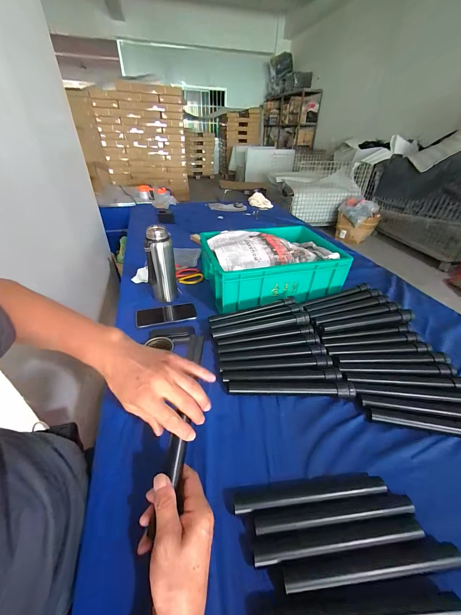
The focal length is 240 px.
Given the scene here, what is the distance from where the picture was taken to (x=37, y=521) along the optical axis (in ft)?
0.901

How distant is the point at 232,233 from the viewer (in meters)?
0.803

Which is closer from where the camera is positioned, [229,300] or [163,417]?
[163,417]

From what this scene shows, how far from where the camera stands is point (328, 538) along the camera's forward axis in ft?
0.991

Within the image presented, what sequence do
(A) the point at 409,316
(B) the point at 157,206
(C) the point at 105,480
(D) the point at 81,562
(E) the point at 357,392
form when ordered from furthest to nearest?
1. (B) the point at 157,206
2. (A) the point at 409,316
3. (E) the point at 357,392
4. (C) the point at 105,480
5. (D) the point at 81,562

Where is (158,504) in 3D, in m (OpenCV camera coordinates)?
(-0.081, 0.223, 0.273)

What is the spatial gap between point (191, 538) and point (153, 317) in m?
0.517

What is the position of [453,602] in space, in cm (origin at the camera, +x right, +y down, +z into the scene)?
(24.3, 32.1, 26.1)

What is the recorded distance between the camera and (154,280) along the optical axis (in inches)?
27.21

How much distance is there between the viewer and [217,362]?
0.535 meters

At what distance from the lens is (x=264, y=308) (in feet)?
2.086

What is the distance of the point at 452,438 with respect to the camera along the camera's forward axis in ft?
1.355

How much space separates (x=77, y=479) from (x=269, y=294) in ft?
1.840

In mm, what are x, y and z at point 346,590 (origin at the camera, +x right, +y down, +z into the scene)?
(128, 314, 267)

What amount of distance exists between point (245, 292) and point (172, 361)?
365 millimetres

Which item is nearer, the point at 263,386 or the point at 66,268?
the point at 263,386

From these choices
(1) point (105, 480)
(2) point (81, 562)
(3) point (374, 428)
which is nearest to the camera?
(2) point (81, 562)

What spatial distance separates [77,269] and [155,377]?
0.799m

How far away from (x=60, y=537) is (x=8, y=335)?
0.835 feet

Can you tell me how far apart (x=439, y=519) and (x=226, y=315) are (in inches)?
19.67

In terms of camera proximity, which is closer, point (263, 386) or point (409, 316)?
point (263, 386)

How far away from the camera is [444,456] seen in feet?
1.296

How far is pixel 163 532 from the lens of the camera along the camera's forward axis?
25.3 centimetres
